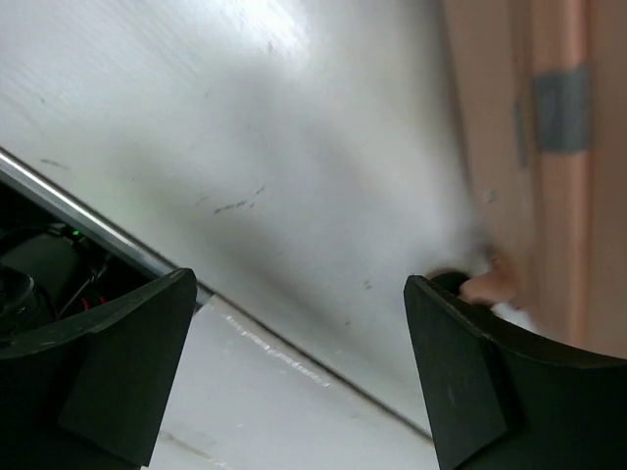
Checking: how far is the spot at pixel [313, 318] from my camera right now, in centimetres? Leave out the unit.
32.7
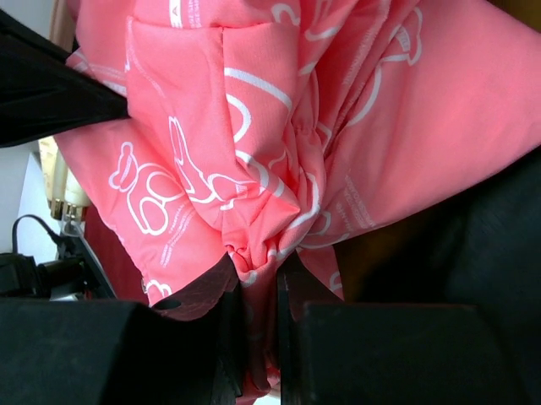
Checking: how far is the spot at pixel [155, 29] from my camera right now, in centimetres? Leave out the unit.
13.5
